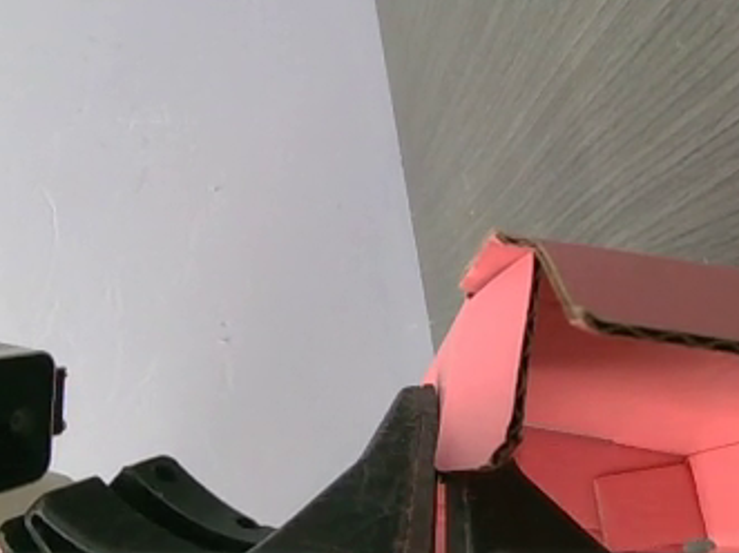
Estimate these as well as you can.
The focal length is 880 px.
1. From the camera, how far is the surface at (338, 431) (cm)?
About 74.2 centimetres.
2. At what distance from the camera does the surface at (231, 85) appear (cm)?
About 76.9 centimetres.
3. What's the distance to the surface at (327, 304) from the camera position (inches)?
About 29.6 inches.
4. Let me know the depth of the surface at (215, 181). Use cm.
About 75.9 centimetres.
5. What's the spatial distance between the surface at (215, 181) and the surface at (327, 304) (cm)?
About 14.0 centimetres.
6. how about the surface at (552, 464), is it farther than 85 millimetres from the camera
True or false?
True.
